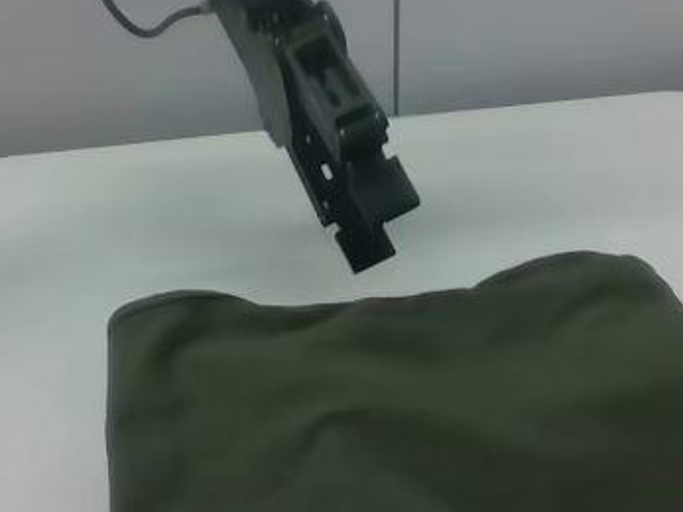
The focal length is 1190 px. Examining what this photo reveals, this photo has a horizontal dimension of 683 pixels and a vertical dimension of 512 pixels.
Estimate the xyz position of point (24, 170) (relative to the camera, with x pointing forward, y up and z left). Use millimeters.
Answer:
(712, 52, 191)

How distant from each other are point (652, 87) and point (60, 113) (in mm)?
417

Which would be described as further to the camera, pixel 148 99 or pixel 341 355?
pixel 148 99

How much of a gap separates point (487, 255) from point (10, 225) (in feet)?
0.83

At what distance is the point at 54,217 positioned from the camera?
642mm

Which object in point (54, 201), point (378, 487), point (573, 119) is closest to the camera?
point (378, 487)

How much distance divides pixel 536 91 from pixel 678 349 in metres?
0.41

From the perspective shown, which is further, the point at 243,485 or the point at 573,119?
the point at 573,119

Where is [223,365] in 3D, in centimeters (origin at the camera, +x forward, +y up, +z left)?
(47.0, -4.3, 4.7)

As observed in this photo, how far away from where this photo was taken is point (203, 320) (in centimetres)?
50.1

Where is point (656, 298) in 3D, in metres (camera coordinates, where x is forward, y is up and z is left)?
(0.515, -0.018, -0.133)

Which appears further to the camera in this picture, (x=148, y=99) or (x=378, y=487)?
(x=148, y=99)

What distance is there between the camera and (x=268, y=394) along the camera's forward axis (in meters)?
0.45

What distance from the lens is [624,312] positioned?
50.7 centimetres

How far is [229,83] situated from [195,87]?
23 mm

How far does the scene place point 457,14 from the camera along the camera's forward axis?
816mm

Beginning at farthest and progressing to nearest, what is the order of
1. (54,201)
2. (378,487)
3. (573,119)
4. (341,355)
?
(573,119)
(54,201)
(341,355)
(378,487)

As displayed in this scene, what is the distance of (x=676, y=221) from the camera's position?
0.62m

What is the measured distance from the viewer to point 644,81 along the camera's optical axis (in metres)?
0.87

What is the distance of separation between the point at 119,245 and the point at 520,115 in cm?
30.6

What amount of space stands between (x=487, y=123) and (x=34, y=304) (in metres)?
0.35

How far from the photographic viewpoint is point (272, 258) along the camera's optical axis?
588mm

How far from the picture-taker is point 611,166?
27.33 inches
